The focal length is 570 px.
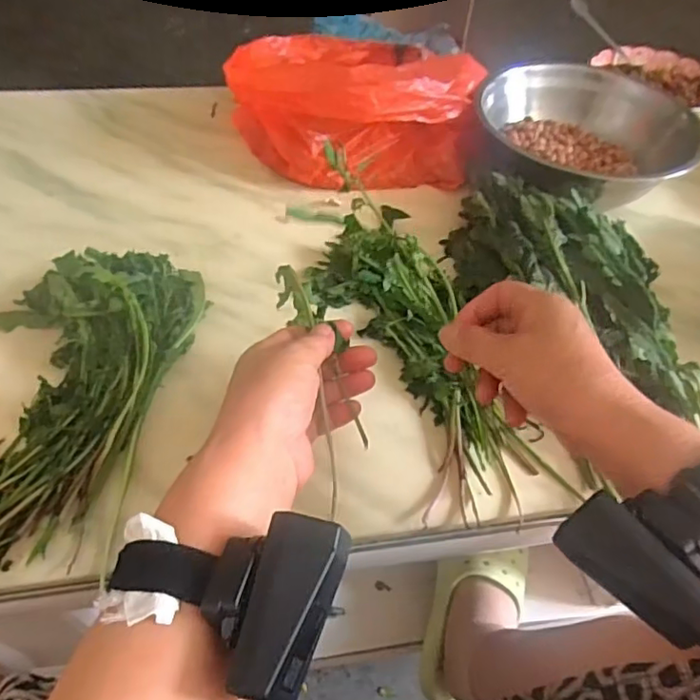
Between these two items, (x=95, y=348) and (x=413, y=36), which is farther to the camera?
(x=413, y=36)

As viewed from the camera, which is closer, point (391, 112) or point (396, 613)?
point (391, 112)

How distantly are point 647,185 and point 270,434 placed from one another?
0.526 metres

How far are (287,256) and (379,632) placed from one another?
0.472 metres

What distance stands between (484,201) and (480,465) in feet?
0.880

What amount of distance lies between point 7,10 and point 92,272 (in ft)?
5.839

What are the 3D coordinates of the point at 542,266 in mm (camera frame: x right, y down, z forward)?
(169, -73, 500)

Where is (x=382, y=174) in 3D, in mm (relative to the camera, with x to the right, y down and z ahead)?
(37, -196, 636)

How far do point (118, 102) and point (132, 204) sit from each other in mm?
218

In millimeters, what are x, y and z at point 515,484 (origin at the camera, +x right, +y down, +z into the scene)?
(121, 99, 417)

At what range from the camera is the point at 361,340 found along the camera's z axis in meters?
0.498

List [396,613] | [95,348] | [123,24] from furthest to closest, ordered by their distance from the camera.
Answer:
[123,24] > [396,613] > [95,348]

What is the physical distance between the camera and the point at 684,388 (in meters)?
0.433

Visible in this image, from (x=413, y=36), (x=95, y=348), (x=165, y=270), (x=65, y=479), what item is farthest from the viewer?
(x=413, y=36)

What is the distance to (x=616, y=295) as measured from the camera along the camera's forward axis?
0.490 metres

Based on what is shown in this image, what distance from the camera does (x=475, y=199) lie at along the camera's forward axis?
1.840ft

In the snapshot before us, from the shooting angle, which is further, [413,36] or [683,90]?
[413,36]

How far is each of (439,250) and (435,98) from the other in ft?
0.560

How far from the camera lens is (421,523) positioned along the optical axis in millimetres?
390

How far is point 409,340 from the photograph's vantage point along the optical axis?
1.588 feet

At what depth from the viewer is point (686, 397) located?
0.429 m

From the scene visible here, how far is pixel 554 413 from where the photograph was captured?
0.320 m

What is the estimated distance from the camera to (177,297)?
0.487 m
